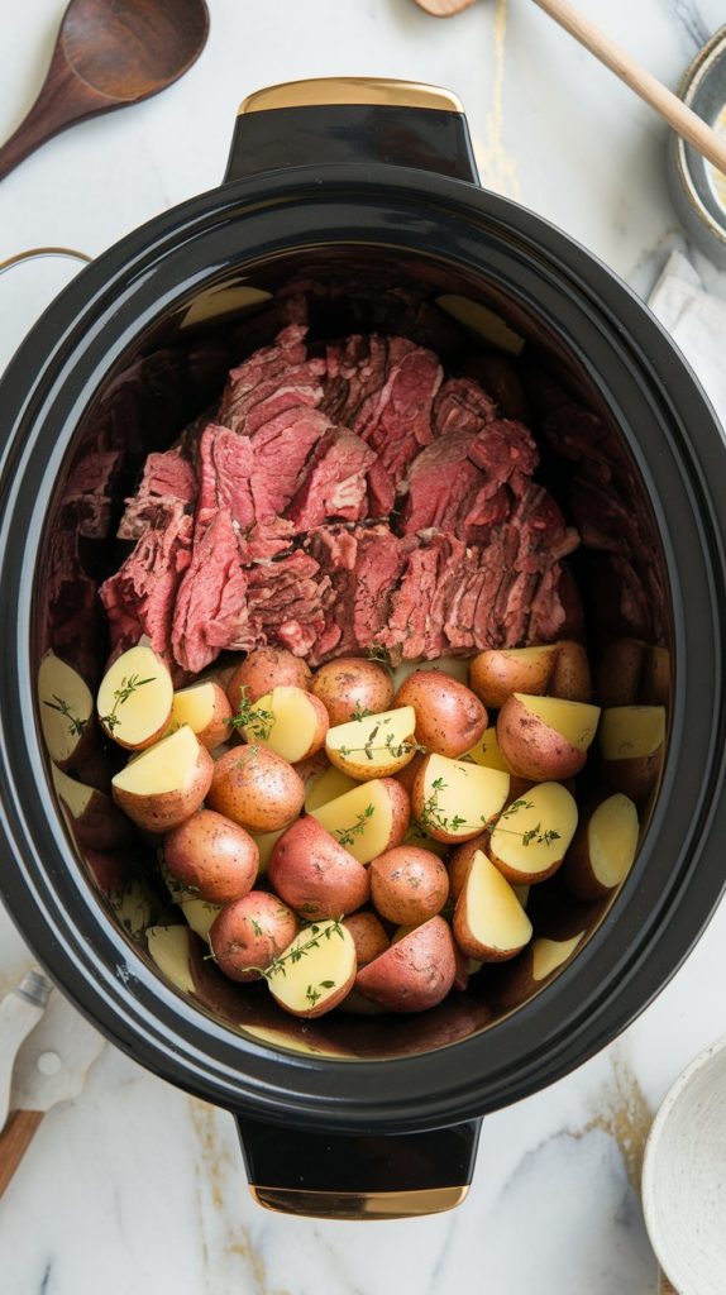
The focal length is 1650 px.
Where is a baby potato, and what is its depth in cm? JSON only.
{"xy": [213, 858], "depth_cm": 66.7}
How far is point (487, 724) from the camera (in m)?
0.714
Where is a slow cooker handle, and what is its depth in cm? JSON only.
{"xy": [350, 128], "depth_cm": 65.4}
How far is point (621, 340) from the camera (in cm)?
63.9
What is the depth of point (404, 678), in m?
0.726
